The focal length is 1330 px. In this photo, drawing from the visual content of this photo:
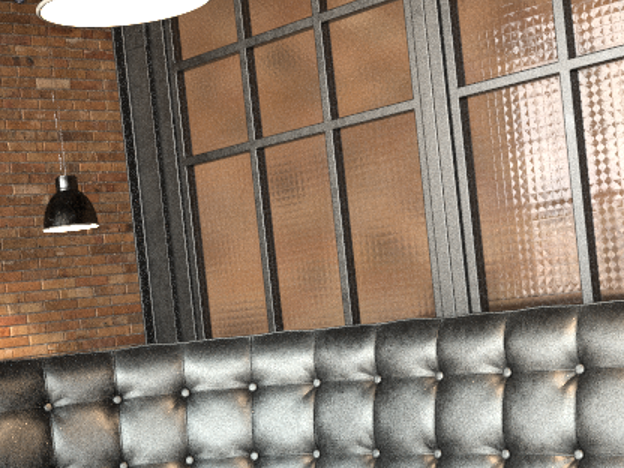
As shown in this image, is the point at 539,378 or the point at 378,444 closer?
the point at 539,378

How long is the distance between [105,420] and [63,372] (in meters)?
0.17

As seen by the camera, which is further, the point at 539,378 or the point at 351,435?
the point at 351,435

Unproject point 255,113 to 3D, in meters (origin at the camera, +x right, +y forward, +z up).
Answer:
(-0.17, 4.06, 0.36)

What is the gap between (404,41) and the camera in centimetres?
366

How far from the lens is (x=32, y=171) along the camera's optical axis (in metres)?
8.88

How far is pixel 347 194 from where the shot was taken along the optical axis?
3817 mm

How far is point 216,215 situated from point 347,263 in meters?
0.57

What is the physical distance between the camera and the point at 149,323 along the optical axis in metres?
4.41

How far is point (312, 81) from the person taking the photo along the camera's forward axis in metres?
3.89

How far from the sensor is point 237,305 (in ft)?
13.6

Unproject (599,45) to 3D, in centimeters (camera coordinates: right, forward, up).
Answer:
(66, 326, 43)

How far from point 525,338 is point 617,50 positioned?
764 millimetres

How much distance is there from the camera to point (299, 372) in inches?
129

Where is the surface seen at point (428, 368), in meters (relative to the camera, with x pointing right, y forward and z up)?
(0.26, 3.05, -0.30)

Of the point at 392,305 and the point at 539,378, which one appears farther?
the point at 392,305

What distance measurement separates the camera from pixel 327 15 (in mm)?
3823

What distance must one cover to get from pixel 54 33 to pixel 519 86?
20.5ft

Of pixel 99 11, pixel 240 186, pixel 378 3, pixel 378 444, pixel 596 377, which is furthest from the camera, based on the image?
pixel 240 186

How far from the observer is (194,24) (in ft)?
13.9

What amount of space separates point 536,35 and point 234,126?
108 cm

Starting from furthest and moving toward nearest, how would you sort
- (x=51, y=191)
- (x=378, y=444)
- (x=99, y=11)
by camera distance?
(x=51, y=191) → (x=378, y=444) → (x=99, y=11)

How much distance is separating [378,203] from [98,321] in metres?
5.67
